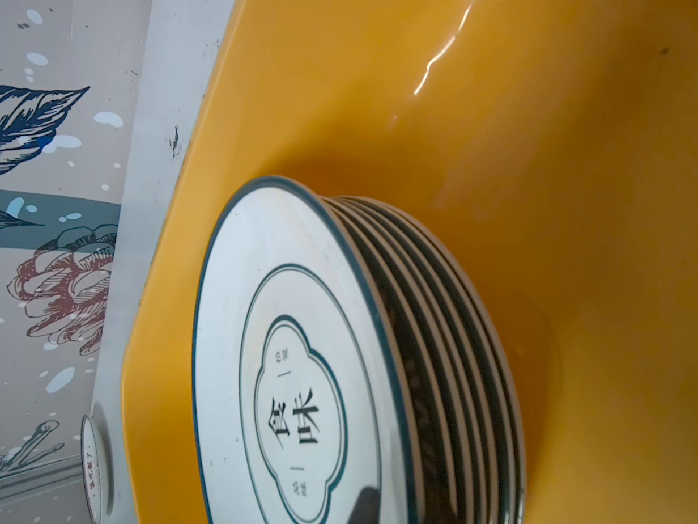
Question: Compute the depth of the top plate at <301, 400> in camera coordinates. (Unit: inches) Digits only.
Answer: 5.9

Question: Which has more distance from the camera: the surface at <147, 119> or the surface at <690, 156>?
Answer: surface at <147, 119>

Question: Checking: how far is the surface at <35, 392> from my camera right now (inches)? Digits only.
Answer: 29.2

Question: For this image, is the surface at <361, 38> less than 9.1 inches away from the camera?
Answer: Yes

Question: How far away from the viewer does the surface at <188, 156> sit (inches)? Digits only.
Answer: 6.6

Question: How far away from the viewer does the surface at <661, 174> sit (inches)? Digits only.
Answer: 3.8

